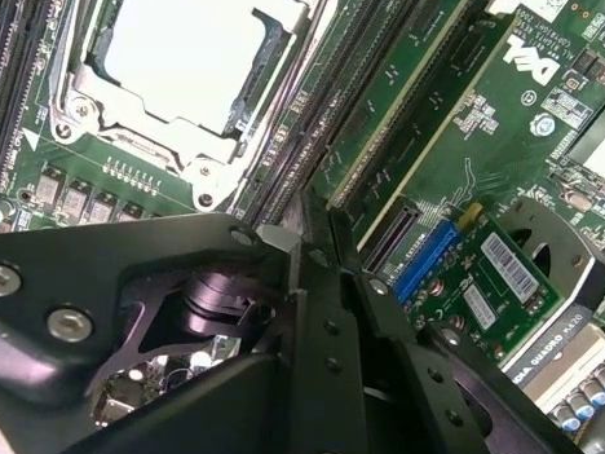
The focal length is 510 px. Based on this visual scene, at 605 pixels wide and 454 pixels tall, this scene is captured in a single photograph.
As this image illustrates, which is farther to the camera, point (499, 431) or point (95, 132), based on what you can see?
point (95, 132)

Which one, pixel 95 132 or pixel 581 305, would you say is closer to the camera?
pixel 581 305

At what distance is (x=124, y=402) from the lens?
21.9 centimetres

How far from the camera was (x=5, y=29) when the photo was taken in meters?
0.165

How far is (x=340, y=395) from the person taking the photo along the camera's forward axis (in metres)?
0.080

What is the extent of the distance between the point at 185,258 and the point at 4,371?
0.041 meters

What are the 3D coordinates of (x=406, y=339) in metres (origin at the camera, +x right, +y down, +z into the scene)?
(0.023, 0.024, 0.111)

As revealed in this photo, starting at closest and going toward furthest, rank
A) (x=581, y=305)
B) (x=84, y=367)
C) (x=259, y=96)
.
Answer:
(x=84, y=367) → (x=581, y=305) → (x=259, y=96)

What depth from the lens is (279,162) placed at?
0.615 feet

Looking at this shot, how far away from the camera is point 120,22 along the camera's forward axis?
0.527 feet

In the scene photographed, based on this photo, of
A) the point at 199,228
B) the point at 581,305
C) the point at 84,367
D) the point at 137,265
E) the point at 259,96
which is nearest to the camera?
the point at 84,367

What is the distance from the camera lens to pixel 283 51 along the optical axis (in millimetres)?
168

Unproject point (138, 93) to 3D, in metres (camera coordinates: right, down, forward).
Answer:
(-0.055, -0.045, 0.171)

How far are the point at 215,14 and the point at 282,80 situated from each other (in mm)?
29

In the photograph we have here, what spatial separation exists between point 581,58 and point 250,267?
136mm

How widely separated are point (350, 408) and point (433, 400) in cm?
1.9

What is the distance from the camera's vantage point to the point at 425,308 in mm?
187

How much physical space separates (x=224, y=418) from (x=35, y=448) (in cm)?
2.5

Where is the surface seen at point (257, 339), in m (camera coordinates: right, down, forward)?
(-0.010, 0.026, 0.116)

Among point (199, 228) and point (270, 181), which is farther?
point (270, 181)

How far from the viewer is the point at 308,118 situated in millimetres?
181

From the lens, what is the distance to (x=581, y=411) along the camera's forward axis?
0.766 ft
